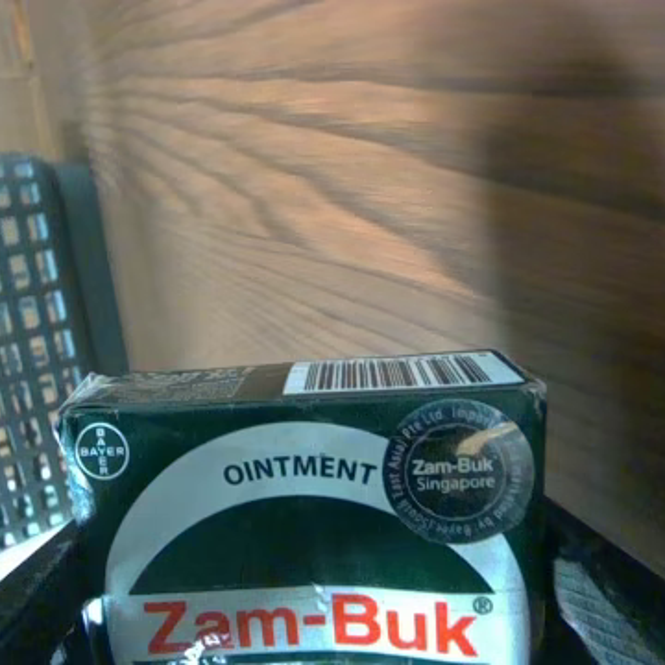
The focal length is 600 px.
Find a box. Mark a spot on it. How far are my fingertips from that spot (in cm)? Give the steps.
Where the fingertips would meet: pixel (288, 550), depth: about 9.5 cm
Box: pixel (309, 492), depth: about 7.3 cm
Forward = object depth - fingertip depth = 7.3 - 9.5 = -2.2 cm
Right of the fingertips: about 0.3 cm
Down from the fingertips: about -1.5 cm
Total distance = sqrt(forward^2 + right^2 + down^2) = sqrt((-2.2)^2 + 0.3^2 + (-1.5)^2) = 2.7 cm
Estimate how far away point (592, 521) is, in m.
0.096
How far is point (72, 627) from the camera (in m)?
0.071
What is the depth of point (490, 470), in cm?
7.1
